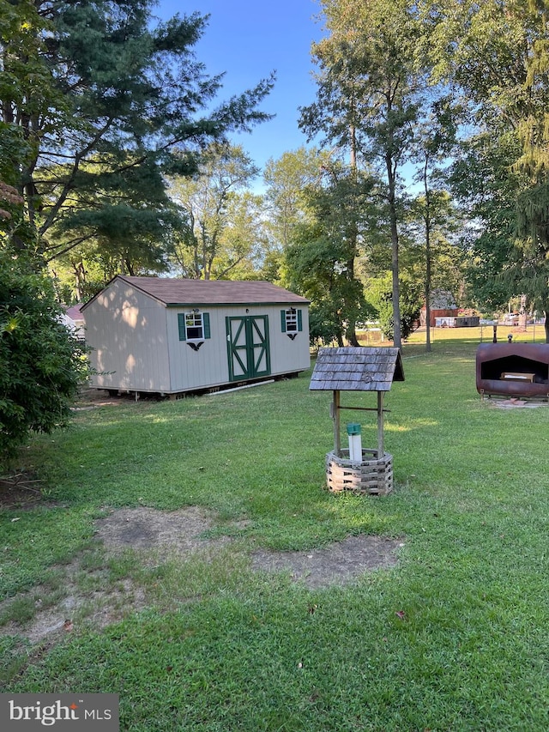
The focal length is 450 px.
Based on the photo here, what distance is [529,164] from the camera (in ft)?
44.9

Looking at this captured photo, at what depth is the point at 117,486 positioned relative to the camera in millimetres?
4457

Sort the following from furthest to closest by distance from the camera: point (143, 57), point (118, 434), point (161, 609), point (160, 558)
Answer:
1. point (143, 57)
2. point (118, 434)
3. point (160, 558)
4. point (161, 609)

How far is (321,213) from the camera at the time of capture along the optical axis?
18.2m

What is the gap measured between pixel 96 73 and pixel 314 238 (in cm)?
1223

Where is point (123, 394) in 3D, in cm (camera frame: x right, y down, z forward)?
(-369, 69, 1097)

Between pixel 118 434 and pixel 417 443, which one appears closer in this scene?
pixel 417 443

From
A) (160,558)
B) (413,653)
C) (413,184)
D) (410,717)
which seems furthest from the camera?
(413,184)

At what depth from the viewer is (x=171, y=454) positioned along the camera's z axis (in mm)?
5523

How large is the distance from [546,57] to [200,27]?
9947 mm

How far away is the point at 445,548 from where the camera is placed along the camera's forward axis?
2955 millimetres

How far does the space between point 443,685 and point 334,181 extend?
17.7m

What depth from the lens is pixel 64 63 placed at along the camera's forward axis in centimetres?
954

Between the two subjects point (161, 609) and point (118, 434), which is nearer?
point (161, 609)

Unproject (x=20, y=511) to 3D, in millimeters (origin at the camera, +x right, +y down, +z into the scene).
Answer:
(-2220, 1265, 3902)

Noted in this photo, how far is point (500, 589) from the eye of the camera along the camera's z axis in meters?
2.46

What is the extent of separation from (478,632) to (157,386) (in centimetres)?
836

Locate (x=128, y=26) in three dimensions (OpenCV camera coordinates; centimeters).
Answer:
(-316, -735, 967)

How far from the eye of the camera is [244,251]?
97.1ft

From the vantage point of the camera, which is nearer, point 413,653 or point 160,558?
point 413,653

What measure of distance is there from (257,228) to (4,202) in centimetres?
2498

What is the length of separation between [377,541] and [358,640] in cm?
106

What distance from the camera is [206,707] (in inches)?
70.5
